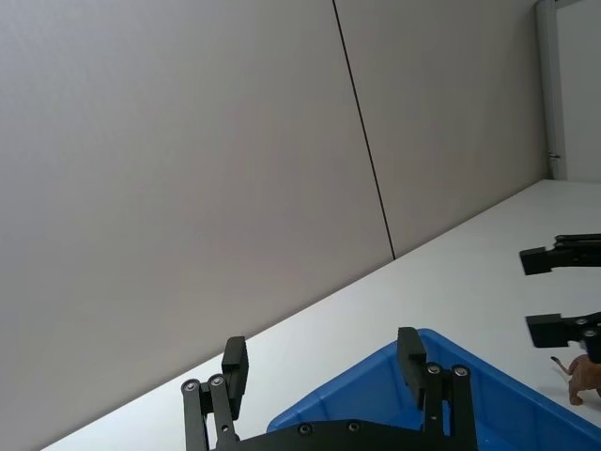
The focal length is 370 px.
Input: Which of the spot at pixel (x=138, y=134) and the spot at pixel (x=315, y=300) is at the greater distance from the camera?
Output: spot at pixel (x=315, y=300)
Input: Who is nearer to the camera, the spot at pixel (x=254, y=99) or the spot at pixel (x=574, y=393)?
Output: spot at pixel (x=574, y=393)
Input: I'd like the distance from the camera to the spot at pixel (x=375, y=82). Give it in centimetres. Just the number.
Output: 58.6
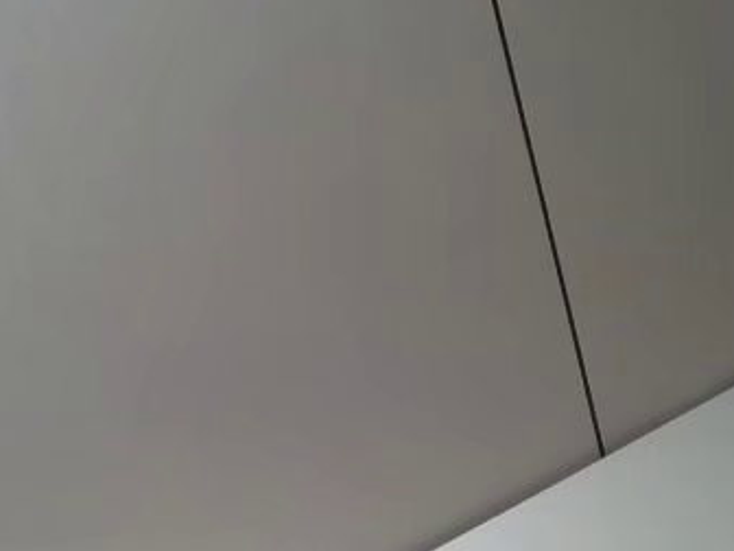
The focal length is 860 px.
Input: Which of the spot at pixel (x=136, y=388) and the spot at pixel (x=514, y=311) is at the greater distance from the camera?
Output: spot at pixel (x=514, y=311)
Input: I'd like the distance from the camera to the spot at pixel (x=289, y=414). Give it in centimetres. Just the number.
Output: 53.8
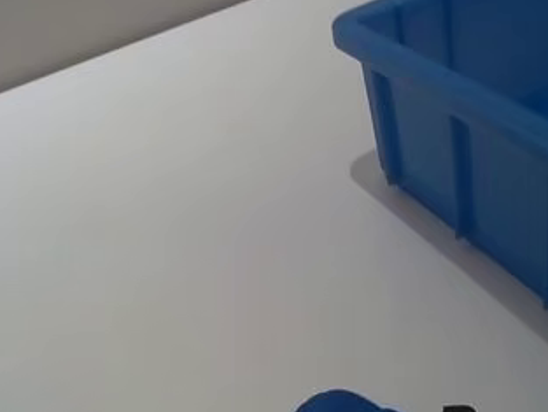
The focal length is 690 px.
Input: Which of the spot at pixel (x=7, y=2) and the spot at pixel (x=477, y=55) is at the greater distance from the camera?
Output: spot at pixel (x=7, y=2)
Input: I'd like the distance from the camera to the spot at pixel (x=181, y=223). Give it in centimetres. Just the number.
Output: 29.4
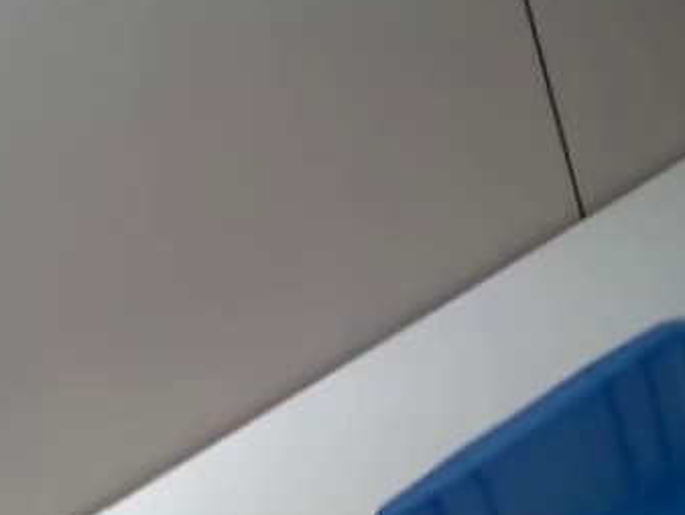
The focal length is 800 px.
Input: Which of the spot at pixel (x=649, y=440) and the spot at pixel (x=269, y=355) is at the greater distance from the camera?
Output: spot at pixel (x=269, y=355)
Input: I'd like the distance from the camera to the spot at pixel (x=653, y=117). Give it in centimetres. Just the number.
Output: 68.6
